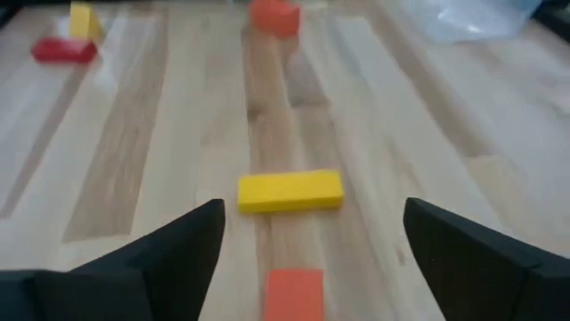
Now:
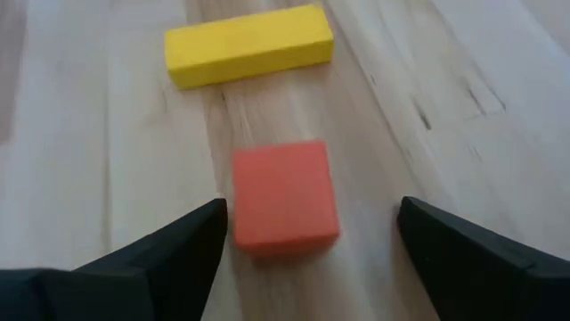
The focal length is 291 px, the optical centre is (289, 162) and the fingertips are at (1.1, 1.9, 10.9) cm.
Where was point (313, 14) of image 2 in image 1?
[332, 177]
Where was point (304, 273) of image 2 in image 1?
out of view
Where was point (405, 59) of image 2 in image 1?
[391, 212]
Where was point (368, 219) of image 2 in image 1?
out of view
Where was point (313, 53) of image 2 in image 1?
[330, 201]
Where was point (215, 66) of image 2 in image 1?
[268, 204]
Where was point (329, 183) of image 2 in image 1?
[322, 302]
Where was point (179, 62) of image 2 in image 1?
[246, 200]
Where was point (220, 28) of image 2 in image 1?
[274, 180]
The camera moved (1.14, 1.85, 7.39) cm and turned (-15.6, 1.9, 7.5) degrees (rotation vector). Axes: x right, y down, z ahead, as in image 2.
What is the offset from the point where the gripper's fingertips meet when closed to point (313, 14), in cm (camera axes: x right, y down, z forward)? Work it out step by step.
Same point in image 1: (332, 177)
Lens distortion: small
With the camera's turn undone = (332, 177) rotated by (15.6, -1.9, -7.5) degrees = (319, 92)
Disparity in y = 92 − 14 = 78 px
Pixels from centre = 92 − 162 = -70 px
Depth = (focal length × move down − pixels from centre × move ahead) / disparity = (291 × 1.85 − (-70) × 7.39) / 78 = (538.35 − (-517.3)) / 78 = 1055.65 / 78 = 13.5 cm
Right of the camera = (x − centre x) × depth / focal length = (313 − 289) × 13.5 / 291 = 1.1 cm
Down from the camera = (y − centre y) × depth / focal length = (14 − 162) × 13.5 / 291 = -6.9 cm
From the fingertips = (right, down, depth) − fingertips = (1.1, -6.9, 13.5) − (1.1, 1.9, 10.9) = (0.0, -8.8, 2.6) cm
Between the fingers? no
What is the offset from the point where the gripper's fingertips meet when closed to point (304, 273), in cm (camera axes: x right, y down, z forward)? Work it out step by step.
Same point in image 1: out of view, so can't triangulate
Depth by eye ≈ 10.3 cm
Right of the camera = (x − centre x) × depth / focal length = (304 − 289) × 10.3 / 291 = 0.5 cm
Down from the camera = (y − centre y) × depth / focal length = (273 − 162) × 10.3 / 291 = 3.9 cm
From the fingertips = (right, down, depth) − fingertips = (0.5, 3.9, 10.3) − (1.1, 1.9, 10.9) = (-0.6, 2.0, -0.6) cm
Between the fingers? maybe
